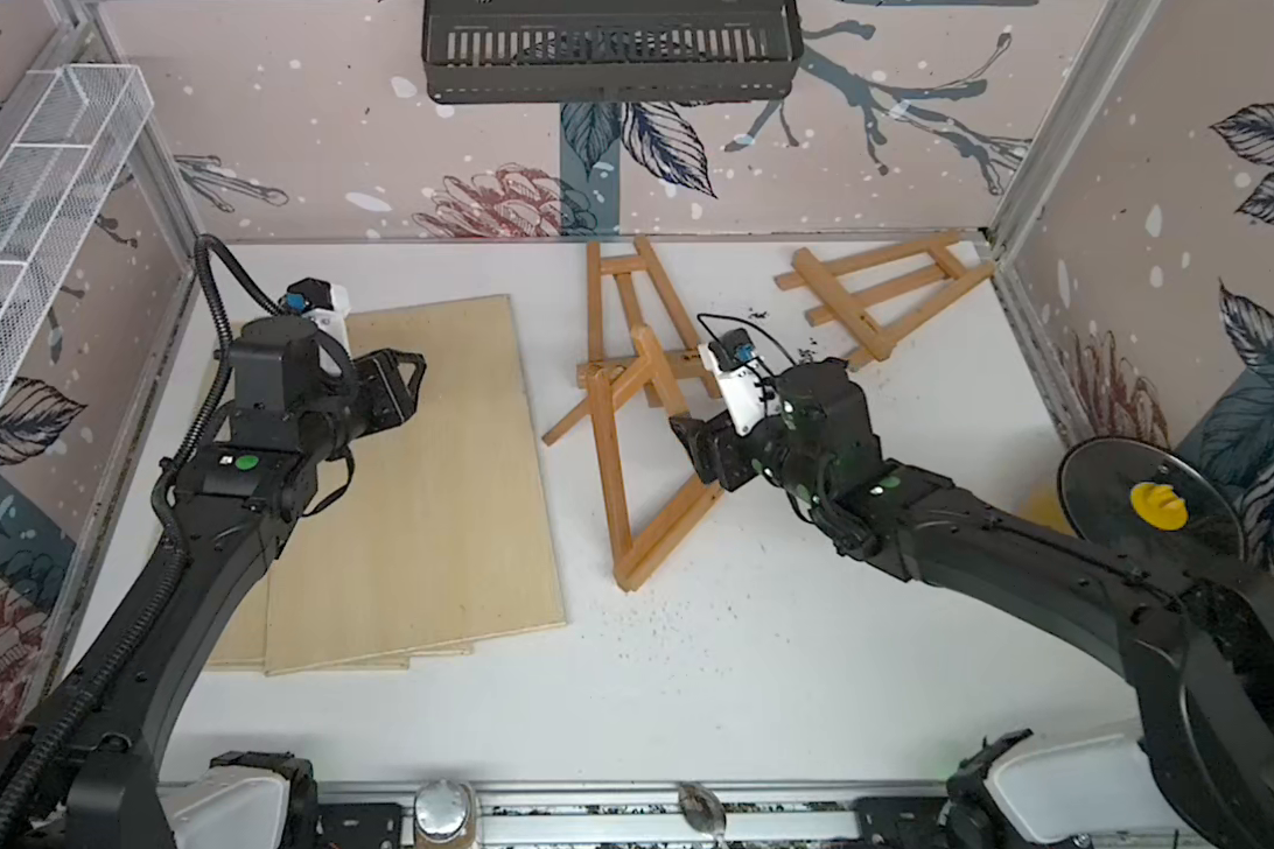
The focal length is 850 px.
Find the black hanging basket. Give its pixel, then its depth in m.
(530, 41), 1.077 m
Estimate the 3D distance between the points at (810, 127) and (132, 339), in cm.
95.1
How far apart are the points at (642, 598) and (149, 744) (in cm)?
55.1
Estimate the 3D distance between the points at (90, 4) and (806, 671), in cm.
105.7
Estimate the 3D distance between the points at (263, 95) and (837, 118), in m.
0.751
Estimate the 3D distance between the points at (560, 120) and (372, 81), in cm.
24.8
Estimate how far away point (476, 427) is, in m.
1.008
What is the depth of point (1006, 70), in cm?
106.3
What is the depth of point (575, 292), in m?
1.145
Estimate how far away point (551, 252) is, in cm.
124.6
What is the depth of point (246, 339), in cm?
62.7
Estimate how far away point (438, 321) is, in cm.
111.6
